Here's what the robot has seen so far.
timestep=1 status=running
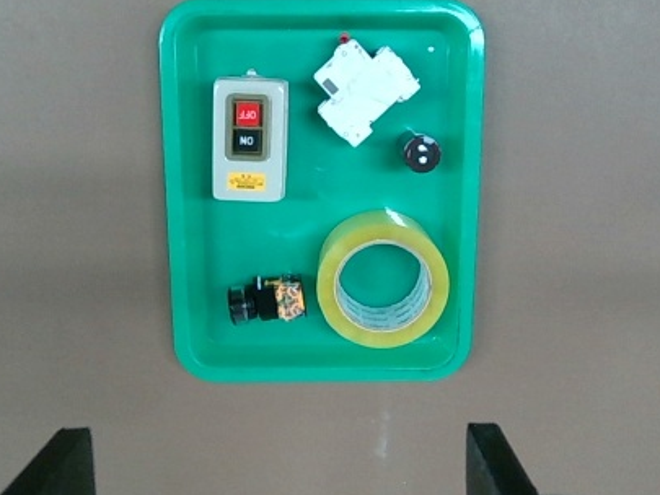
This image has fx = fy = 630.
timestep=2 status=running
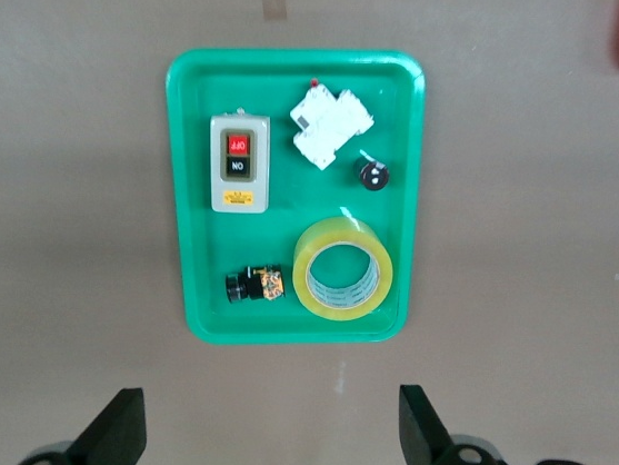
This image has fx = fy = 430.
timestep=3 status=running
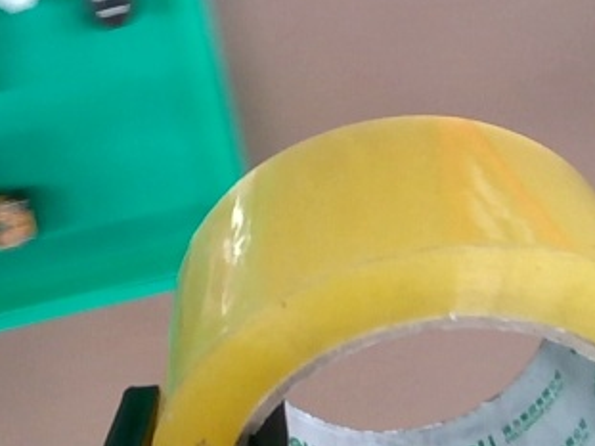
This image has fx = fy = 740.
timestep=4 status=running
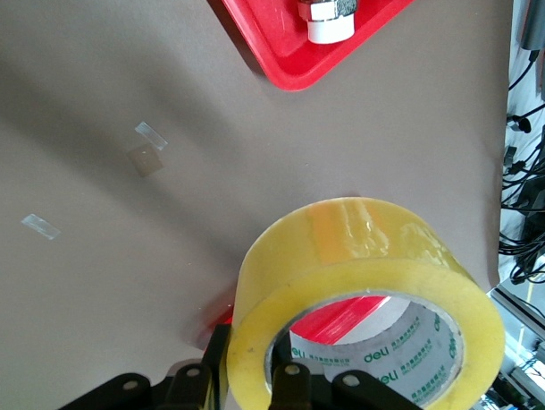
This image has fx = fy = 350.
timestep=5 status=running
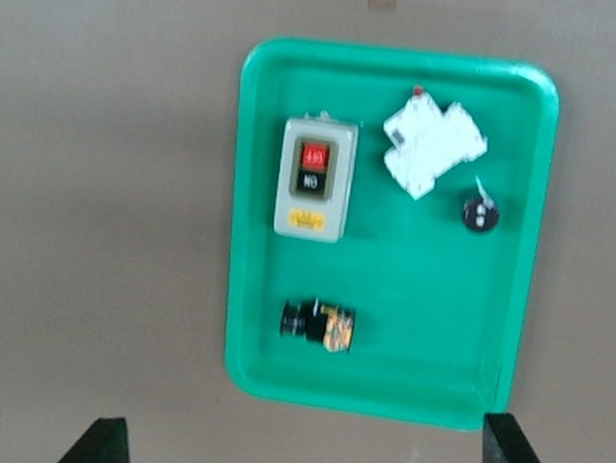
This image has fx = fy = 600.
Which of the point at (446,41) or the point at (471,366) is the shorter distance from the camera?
The point at (446,41)
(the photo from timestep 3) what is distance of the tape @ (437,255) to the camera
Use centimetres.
11.8 cm
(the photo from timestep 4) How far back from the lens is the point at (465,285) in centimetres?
11.9 cm
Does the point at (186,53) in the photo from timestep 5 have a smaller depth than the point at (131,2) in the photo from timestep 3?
No
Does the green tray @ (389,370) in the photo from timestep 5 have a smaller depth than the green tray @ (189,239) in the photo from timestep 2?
No
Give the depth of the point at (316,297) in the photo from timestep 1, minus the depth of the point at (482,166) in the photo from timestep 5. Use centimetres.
7.7 cm
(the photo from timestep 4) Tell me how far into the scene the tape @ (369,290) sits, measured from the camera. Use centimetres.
11.9 cm
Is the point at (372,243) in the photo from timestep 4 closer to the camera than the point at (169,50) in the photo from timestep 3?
Yes
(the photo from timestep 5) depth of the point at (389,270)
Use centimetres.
54.9 cm
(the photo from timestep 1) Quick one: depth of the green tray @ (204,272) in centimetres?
56.9 cm
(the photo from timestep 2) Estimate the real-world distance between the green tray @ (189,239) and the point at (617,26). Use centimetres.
50.9 cm
